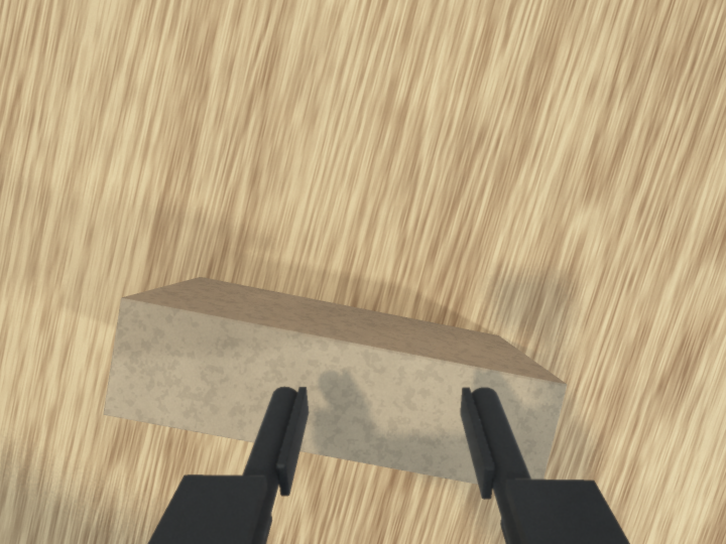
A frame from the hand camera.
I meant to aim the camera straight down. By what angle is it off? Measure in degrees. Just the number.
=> 5
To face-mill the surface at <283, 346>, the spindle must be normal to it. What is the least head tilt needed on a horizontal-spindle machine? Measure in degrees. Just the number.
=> 90
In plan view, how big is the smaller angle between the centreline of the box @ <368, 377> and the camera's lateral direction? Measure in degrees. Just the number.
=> 11
